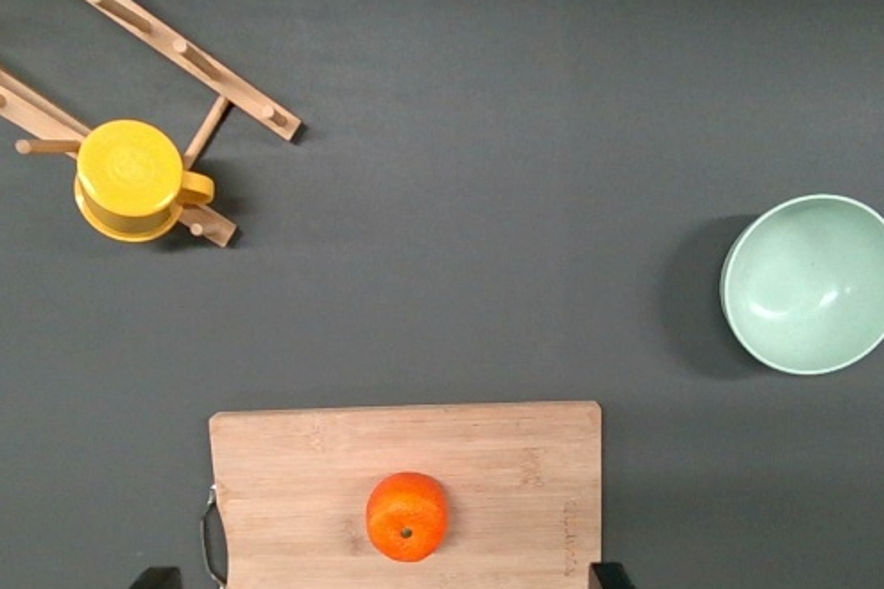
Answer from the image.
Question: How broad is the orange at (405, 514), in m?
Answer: ~0.064 m

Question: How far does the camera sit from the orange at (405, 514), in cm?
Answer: ~53.5 cm

